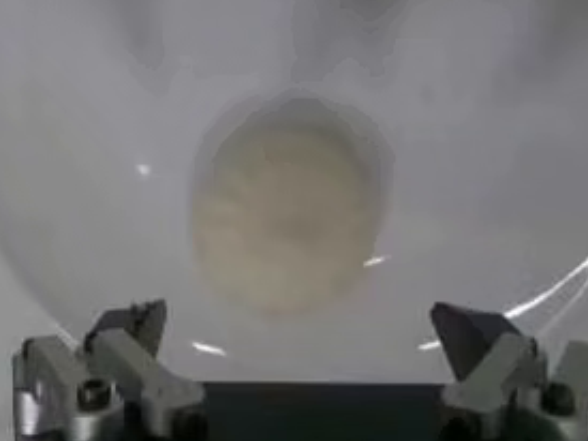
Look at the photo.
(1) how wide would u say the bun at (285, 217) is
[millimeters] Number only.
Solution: 83
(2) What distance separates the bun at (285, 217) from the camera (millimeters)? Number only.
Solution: 312
